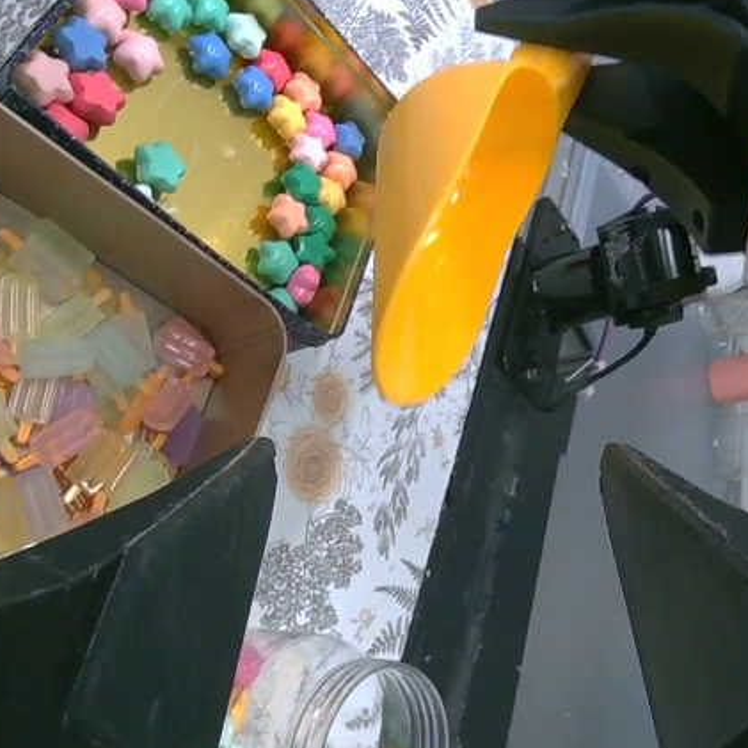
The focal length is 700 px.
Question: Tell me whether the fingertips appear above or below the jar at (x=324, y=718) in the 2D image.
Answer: Above

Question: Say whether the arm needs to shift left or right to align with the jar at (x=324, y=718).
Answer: Left

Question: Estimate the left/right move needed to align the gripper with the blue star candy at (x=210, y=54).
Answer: Left by 11.9 cm

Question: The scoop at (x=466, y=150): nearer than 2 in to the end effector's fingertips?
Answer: No

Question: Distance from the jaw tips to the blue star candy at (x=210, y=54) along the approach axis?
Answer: 26.8 cm

